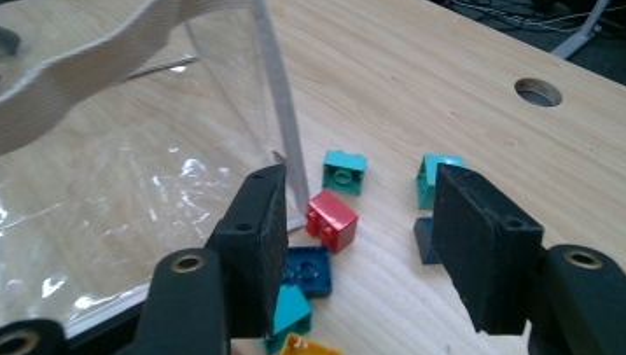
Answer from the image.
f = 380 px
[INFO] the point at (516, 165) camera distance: 327 millimeters
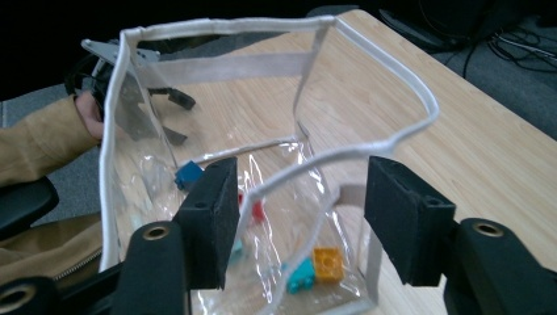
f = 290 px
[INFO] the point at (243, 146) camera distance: 431 millimeters
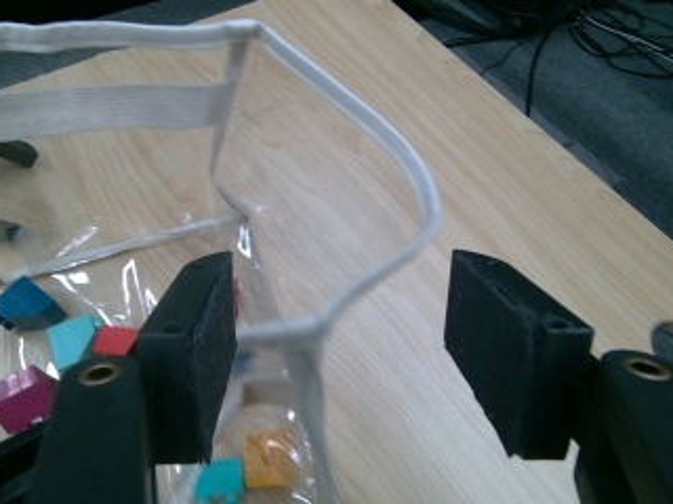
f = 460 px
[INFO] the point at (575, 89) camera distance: 1514 millimeters
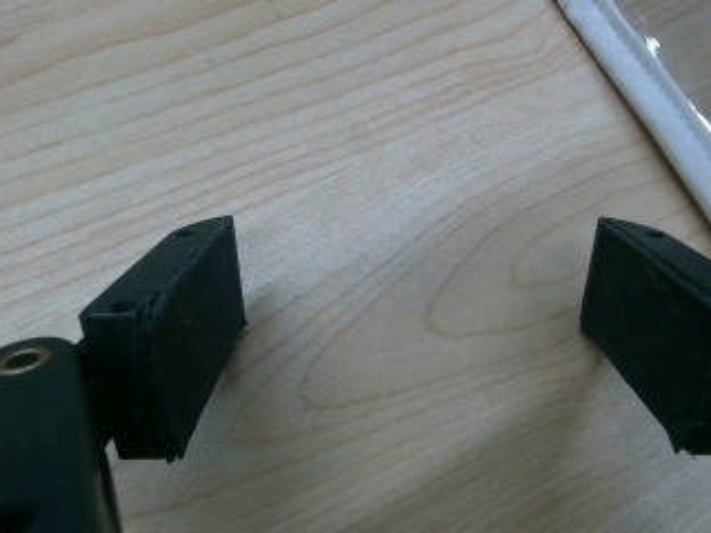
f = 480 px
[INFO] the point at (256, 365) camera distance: 102 millimeters
